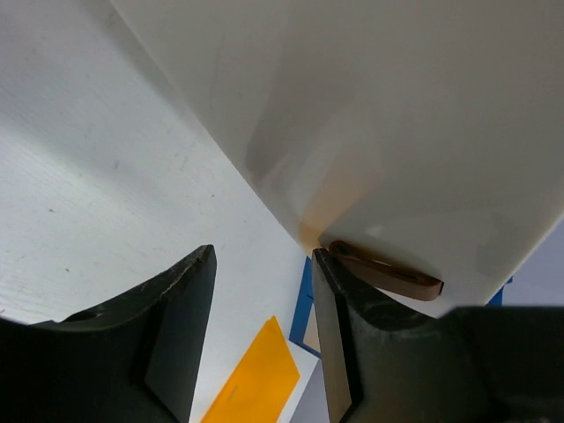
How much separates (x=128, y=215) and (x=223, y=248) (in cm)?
13.7

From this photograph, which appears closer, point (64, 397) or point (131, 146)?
point (64, 397)

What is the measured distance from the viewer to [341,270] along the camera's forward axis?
11.3 cm

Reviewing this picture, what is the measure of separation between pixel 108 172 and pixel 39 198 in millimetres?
48

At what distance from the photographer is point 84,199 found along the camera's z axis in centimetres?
23.8

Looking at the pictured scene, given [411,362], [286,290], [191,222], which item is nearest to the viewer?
[411,362]

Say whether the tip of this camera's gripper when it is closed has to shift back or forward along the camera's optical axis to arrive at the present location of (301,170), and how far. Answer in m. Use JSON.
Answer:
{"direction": "back", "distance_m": 0.031}

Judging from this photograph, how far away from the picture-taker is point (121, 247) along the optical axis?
27.6cm

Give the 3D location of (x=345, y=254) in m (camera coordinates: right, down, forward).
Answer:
(0.027, 0.016, 0.137)

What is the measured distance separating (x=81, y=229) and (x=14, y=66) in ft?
0.354

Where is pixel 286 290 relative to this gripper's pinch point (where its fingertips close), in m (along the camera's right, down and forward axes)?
(0.024, 0.108, 0.424)

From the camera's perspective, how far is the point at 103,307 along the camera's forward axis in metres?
0.081

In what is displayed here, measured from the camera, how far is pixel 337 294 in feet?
0.300

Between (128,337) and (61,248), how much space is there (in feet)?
0.680

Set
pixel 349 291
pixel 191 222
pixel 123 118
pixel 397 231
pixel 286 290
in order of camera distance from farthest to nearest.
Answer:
1. pixel 286 290
2. pixel 191 222
3. pixel 123 118
4. pixel 397 231
5. pixel 349 291

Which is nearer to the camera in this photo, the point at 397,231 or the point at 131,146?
the point at 397,231

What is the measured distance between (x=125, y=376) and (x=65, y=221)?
0.204 meters

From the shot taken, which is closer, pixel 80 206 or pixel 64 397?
pixel 64 397

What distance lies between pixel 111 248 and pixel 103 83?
12.2 centimetres

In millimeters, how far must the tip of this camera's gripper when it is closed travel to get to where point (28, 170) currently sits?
157

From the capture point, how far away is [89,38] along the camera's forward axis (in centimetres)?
20.8

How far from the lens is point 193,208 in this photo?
0.331 m

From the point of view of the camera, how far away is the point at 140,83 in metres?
0.245

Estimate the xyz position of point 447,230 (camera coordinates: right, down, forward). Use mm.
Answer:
(53, 5, 106)

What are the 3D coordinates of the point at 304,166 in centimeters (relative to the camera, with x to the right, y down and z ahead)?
(1.0, -1.6, 11.7)

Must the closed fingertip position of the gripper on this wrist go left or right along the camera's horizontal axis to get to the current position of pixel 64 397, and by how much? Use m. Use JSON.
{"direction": "left", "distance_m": 0.026}

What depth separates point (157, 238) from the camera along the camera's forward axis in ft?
1.000
